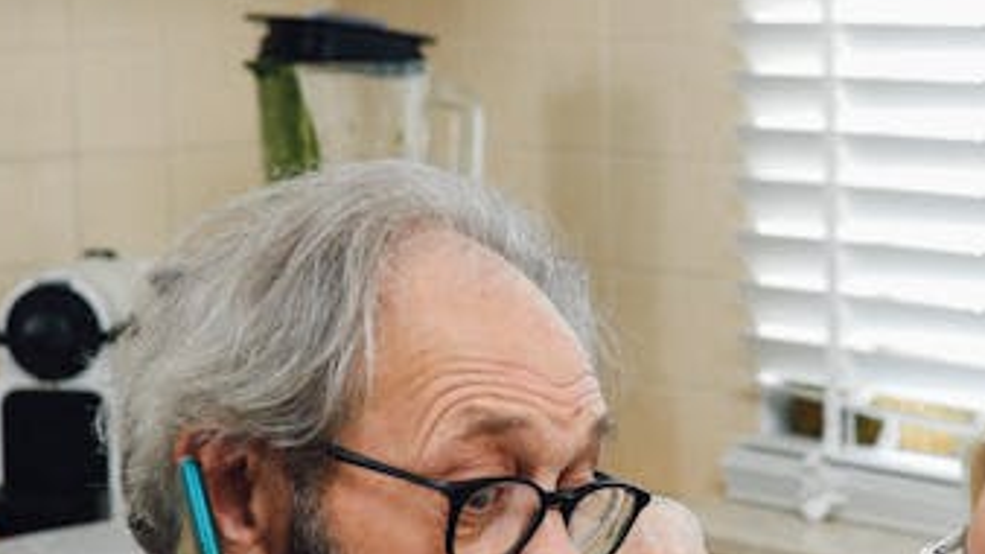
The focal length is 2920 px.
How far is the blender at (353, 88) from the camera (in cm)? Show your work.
Edges: (256, 117), (483, 118)
True size ≈ 22.7 cm
Apparent size = √((483 - 256)² + (118 - 117)²) = 227 px
Distance from the camera = focal length · true size / apparent size = 2920 · 22.7 / 227 = 292.0 cm
